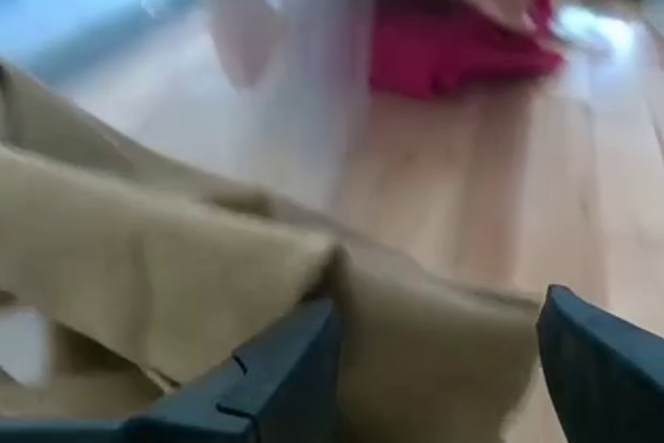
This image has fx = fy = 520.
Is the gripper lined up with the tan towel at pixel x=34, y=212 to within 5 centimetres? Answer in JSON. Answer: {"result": false}
